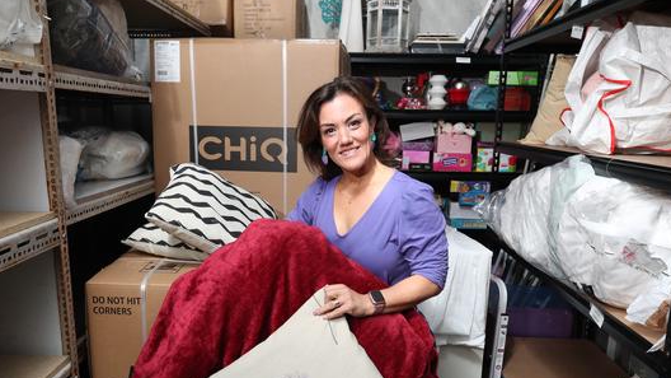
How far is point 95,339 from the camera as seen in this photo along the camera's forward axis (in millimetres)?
1230

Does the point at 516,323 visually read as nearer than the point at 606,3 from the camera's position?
No

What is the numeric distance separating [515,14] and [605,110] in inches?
58.1

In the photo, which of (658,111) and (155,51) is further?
(155,51)

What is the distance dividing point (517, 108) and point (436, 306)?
5.49ft

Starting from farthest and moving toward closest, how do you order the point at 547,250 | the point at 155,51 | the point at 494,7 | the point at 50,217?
the point at 494,7
the point at 155,51
the point at 547,250
the point at 50,217

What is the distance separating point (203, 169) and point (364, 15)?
5.38 feet

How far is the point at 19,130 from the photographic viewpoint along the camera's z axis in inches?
40.5

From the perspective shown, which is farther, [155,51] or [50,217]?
[155,51]

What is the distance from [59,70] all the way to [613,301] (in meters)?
1.49

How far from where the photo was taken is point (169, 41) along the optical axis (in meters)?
1.72

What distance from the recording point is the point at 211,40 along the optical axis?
1.71 metres

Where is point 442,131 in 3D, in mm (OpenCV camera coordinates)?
(648, -347, 2818)

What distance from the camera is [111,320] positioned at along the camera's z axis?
1222 mm

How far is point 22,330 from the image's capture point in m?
1.11

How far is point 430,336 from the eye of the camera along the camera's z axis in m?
1.14

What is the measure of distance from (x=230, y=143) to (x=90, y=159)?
51 cm

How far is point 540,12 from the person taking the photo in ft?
7.58

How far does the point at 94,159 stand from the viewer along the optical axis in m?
1.55

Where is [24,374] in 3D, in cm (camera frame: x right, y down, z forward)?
(-74, 44, 103)

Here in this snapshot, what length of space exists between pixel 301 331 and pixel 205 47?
122 cm

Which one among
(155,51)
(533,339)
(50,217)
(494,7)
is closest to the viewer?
(50,217)

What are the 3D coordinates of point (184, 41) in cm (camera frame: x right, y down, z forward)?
(-58, -56, 172)
